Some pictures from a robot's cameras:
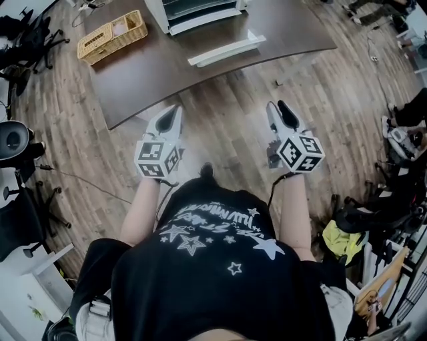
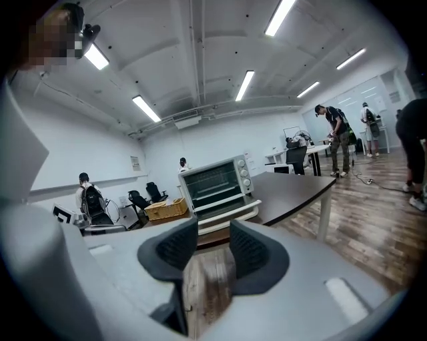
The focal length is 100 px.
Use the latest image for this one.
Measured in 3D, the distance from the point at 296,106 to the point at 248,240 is 6.43m.
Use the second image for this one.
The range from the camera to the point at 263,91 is 3.46m.
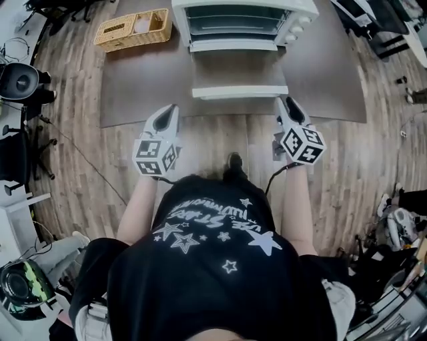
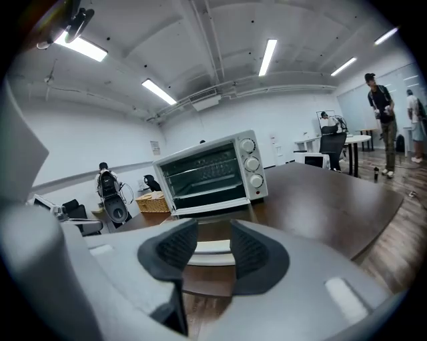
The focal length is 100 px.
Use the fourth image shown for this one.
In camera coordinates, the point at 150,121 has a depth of 3.32m.
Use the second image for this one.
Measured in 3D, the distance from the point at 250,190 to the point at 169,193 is 4.03m.
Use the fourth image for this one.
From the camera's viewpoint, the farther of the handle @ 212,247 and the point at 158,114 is the point at 158,114.
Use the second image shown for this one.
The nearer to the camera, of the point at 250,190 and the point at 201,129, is the point at 250,190.
